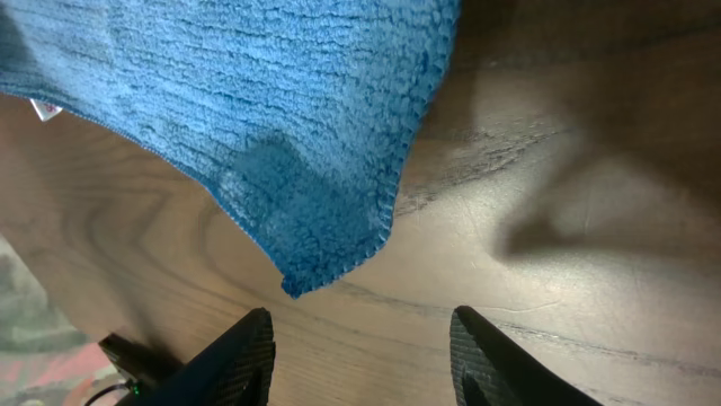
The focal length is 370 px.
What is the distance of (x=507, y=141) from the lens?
0.086 m

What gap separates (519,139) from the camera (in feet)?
0.275

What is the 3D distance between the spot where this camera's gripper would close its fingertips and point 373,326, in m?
0.063

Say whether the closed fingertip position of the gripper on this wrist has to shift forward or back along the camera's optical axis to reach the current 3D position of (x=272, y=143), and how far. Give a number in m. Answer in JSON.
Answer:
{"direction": "forward", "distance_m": 0.030}

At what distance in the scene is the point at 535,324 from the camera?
107 millimetres

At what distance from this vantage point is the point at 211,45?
0.122m

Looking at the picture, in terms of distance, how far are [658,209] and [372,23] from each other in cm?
7.4

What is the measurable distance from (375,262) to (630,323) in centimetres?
7.5

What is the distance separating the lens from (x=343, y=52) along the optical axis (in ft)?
0.310

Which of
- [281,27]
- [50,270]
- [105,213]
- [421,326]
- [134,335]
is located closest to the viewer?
[281,27]

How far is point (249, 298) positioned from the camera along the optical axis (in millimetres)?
210

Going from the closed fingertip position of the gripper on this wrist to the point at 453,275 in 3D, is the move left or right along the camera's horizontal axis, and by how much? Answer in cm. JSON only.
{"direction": "right", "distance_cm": 3.1}

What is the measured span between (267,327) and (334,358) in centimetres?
11.0

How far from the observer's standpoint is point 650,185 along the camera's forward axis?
2.93 inches

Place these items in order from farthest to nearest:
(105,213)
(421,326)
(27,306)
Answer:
(27,306), (105,213), (421,326)

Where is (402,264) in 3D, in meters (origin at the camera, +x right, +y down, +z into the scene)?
(0.016, 0.022, 0.126)

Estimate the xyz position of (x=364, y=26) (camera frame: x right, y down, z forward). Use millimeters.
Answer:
(2, -42, 87)

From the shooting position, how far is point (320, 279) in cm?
8.1

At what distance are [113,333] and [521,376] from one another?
644 mm

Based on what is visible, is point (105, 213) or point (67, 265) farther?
point (67, 265)

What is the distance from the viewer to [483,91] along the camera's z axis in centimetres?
8.4

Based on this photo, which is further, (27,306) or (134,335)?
(27,306)

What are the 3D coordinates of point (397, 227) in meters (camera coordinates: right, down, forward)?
(0.013, 0.008, 0.119)

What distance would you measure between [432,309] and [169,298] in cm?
25.0

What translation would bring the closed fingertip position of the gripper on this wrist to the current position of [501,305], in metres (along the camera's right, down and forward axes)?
(0.044, -0.003, 0.016)

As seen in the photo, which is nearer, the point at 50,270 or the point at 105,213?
the point at 105,213
